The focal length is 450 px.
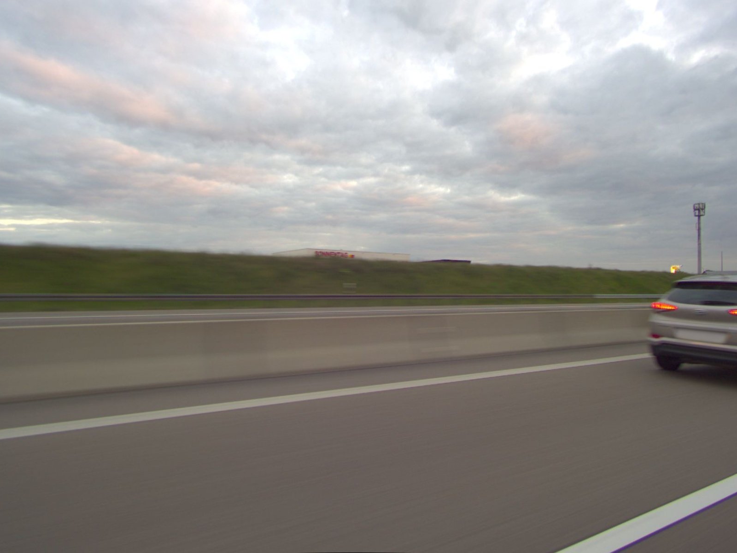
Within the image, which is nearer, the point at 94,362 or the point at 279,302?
the point at 94,362

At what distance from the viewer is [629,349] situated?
18.1 ft

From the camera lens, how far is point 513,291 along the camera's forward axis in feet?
135

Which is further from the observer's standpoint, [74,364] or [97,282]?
[97,282]

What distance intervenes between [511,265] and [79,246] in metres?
37.8

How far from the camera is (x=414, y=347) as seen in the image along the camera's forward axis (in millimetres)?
8008

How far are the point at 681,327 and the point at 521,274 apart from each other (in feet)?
137

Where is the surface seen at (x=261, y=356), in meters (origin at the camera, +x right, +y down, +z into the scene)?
(-1.57, 1.12, 6.57)

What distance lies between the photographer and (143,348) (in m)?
5.81

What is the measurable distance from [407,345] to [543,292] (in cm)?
3845

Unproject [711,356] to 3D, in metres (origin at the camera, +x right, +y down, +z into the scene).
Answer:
(3.97, 0.89, 5.33)

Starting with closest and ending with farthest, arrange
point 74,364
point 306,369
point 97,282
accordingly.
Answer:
point 74,364 → point 306,369 → point 97,282

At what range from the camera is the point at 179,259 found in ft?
95.1

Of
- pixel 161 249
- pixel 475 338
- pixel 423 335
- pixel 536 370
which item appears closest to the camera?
pixel 536 370

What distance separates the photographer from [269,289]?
29781 mm

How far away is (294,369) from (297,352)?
0.29 m

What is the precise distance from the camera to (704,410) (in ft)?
17.9

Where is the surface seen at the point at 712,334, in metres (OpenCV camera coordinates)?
(3.99, 0.65, 5.35)

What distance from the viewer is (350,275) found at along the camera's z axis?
3450 cm

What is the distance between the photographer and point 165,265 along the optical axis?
28159mm

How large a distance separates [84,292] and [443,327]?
22.6m

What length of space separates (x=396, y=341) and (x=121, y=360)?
13.9 ft

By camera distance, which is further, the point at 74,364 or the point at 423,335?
the point at 423,335
